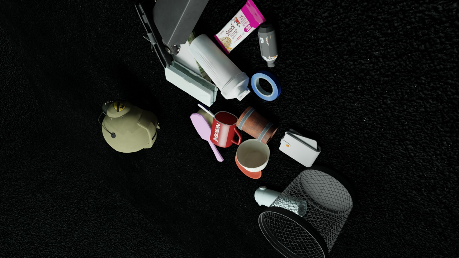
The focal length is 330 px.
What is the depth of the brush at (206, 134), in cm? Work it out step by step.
Edge pixels: (194, 113), (222, 161)
Real size across the view ≈ 22.0 cm
Size in pixels = √((222 − 194)² + (161 − 113)²) = 56 px
Distance = focal length × real size / size in pixels = 330 × 22.0 / 56 = 129.6 cm
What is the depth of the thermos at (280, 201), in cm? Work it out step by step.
Edge pixels: (254, 194), (307, 208)
Real size across the view ≈ 20.5 cm
Size in pixels = √((307 − 254)² + (208 − 194)²) = 55 px
Distance = focal length × real size / size in pixels = 330 × 20.5 / 55 = 123.0 cm
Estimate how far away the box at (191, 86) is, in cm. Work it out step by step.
Edge pixels: (164, 68), (215, 99)
Real size across the view ≈ 19.8 cm
Size in pixels = √((215 − 164)² + (99 − 68)²) = 60 px
Distance = focal length × real size / size in pixels = 330 × 19.8 / 60 = 108.9 cm
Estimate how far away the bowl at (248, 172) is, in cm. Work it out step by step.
Edge pixels: (234, 159), (261, 175)
Real size across the view ≈ 11.7 cm
Size in pixels = √((261 − 234)² + (175 − 159)²) = 31 px
Distance = focal length × real size / size in pixels = 330 × 11.7 / 31 = 124.5 cm
